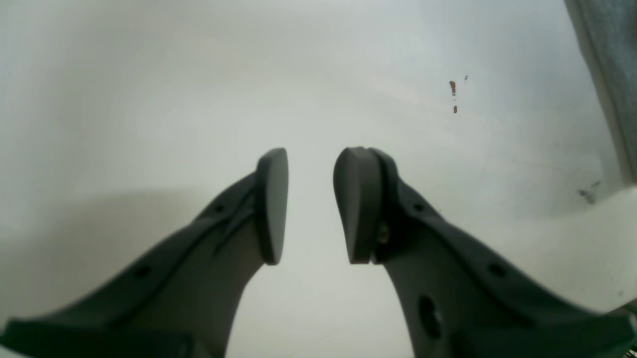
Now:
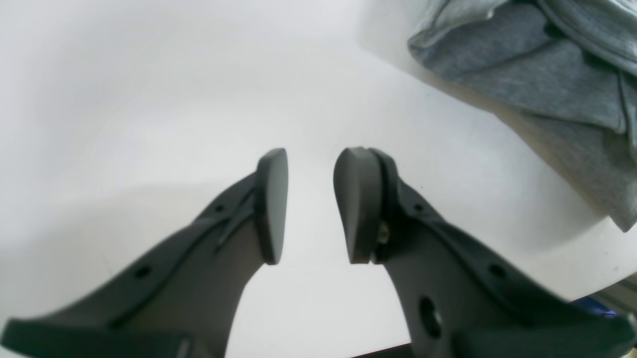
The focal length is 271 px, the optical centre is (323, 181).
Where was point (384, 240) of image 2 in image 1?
on the gripper
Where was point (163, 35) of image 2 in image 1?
[220, 68]
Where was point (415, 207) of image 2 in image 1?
on the gripper
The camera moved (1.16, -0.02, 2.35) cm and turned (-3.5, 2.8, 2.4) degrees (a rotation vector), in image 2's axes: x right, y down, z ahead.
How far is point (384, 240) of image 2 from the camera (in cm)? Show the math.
In image 1: it moves with the camera, so can't triangulate
Depth by eye ≈ 9.2 cm
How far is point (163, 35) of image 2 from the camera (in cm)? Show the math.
In image 1: (220, 68)
Lens distortion: small
Corrected for the turn = (220, 68) rotated by (3.5, -2.8, -2.4) degrees = (196, 50)
Parallax in x = 196 − 163 = 33 px
Pixels from centre = 196 − 323 = -127 px
Depth = (focal length × move right − pixels from centre × move ahead) / parallax = (271 × 1.16 − (-127) × 2.35) / 33 = (314.36 − (-298.45)) / 33 = 612.81 / 33 = 18.6 cm
